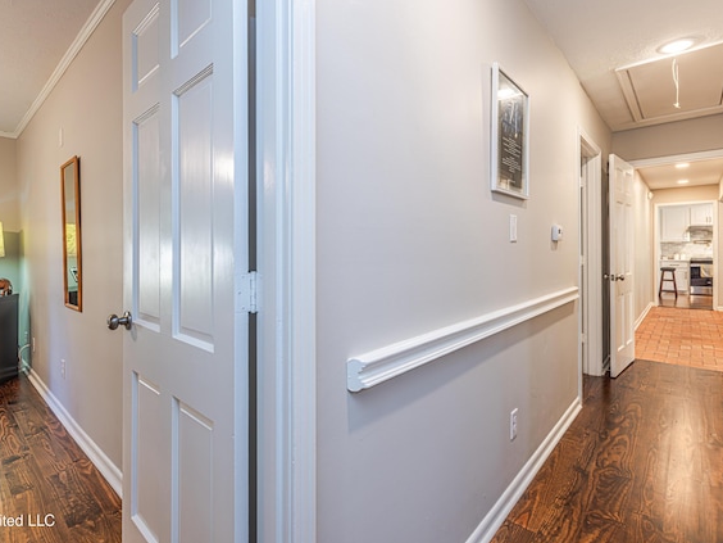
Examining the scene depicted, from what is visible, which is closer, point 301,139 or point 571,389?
point 301,139

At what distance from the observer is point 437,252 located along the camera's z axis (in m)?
1.33

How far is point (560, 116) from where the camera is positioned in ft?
8.17

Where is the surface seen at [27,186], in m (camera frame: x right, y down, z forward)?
(-2.81, -0.71, 3.47)

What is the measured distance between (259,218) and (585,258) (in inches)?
136

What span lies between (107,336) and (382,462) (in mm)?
1585

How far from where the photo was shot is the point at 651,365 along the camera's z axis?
4.09 metres

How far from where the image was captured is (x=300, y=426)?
0.86 meters

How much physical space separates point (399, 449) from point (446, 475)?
319mm

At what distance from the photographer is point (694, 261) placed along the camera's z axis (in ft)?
31.5

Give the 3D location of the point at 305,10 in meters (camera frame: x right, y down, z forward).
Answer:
(-0.11, -0.52, 0.85)

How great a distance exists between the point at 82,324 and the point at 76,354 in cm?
25

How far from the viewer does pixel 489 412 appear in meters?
1.64

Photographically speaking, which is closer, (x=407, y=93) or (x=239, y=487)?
(x=239, y=487)

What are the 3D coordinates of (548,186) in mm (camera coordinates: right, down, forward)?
(979, -444, 2233)

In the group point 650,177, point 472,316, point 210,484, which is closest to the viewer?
point 210,484

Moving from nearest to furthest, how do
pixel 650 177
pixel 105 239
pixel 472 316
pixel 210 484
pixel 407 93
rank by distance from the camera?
pixel 210 484 < pixel 407 93 < pixel 472 316 < pixel 105 239 < pixel 650 177

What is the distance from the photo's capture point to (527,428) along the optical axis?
2002 millimetres

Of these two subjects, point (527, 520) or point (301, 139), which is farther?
point (527, 520)

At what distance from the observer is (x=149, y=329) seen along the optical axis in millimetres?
1252

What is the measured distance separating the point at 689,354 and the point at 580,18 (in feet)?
12.9

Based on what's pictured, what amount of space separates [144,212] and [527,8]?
6.42 ft

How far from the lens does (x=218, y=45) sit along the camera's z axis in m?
0.93
